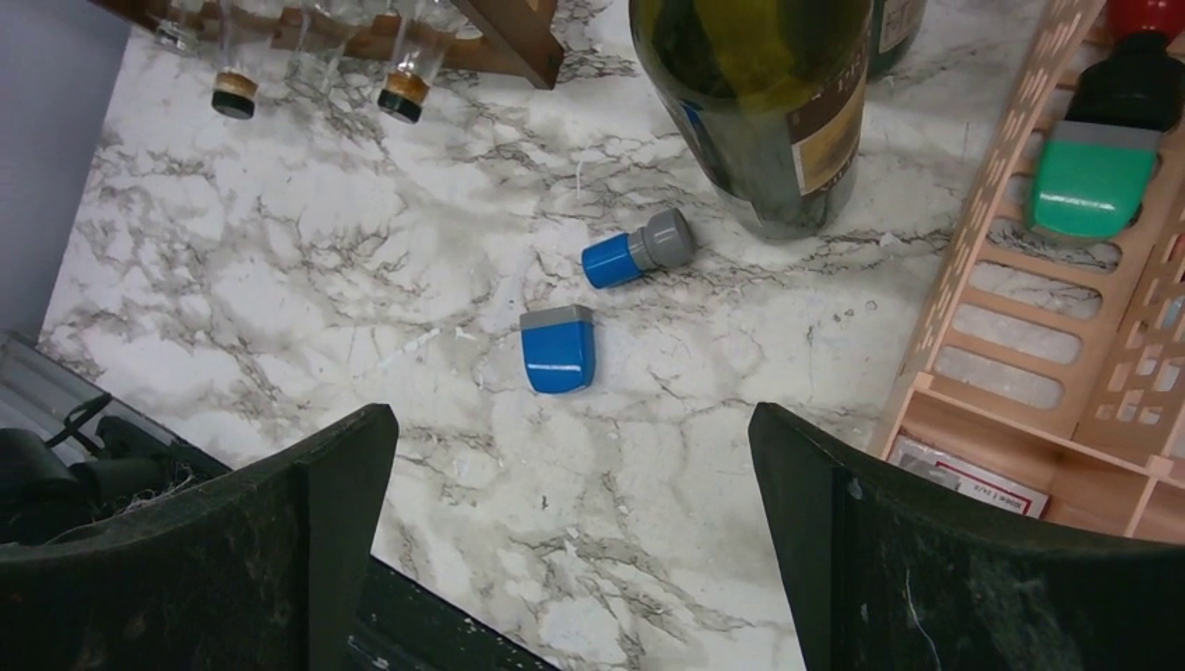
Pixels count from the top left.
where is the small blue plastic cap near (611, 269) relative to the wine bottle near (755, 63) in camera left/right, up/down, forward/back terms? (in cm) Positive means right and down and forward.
-3.7, 3.8, 18.9

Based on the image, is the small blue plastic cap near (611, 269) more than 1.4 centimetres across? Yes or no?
yes

